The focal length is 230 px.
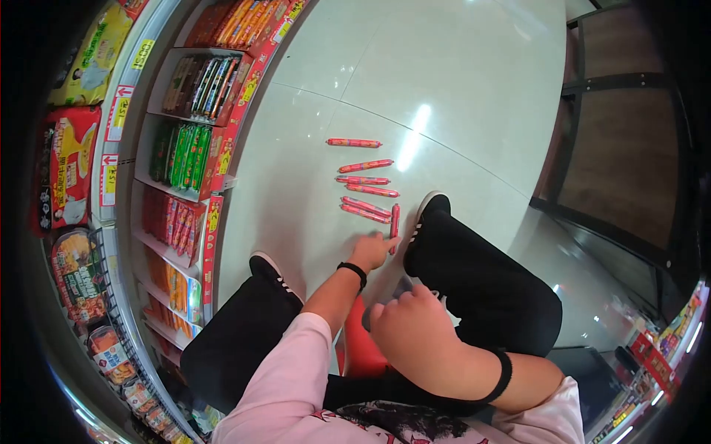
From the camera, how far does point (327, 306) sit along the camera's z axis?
1.287 feet

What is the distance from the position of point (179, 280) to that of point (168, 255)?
0.094 metres

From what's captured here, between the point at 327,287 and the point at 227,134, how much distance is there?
46.6 cm

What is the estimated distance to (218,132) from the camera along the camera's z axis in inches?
17.16

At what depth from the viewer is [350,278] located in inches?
18.85

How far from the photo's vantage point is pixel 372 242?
25.09 inches

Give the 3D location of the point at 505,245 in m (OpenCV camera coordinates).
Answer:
(0.594, 0.069, 0.862)

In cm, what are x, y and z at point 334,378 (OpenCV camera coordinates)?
(-10.1, 43.5, 55.5)

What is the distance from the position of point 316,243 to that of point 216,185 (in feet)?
1.253

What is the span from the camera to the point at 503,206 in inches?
30.33

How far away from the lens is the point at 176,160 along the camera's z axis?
417 millimetres

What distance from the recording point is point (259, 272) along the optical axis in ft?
2.374

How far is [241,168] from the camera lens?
0.684 metres

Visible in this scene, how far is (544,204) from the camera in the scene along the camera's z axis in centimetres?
73.9

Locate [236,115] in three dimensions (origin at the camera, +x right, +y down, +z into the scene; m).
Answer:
(-0.347, -0.298, 0.464)

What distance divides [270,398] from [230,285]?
711 millimetres

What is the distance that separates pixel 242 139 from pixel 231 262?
45.9cm
